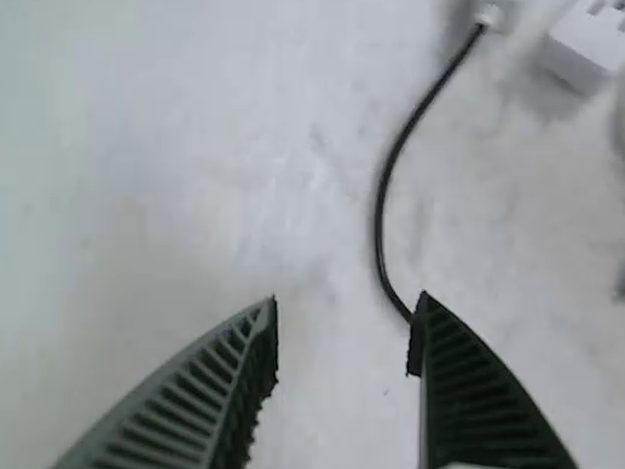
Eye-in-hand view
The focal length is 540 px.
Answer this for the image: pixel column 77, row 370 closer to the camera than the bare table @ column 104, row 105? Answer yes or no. Yes
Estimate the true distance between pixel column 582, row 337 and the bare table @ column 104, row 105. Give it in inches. 8.9 inches
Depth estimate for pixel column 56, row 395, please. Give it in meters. 0.224 meters
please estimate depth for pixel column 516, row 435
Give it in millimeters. 87 millimeters
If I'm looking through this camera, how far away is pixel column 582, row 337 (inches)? 7.1 inches
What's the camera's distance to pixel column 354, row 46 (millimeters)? 235 millimeters
